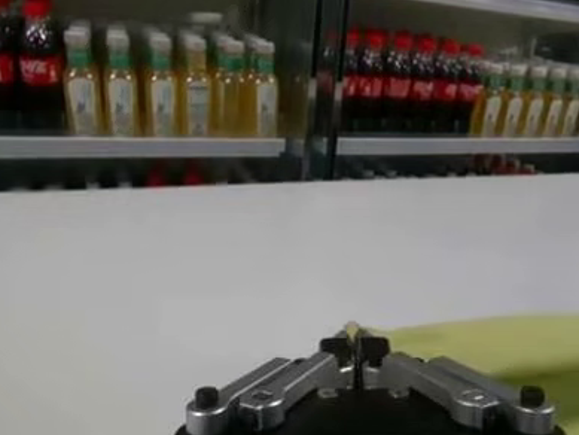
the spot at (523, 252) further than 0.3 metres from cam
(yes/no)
Yes
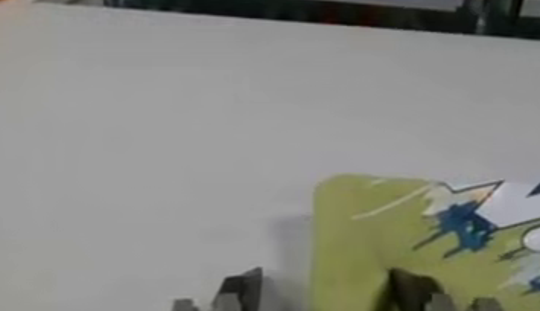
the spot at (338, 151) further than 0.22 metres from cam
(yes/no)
Yes
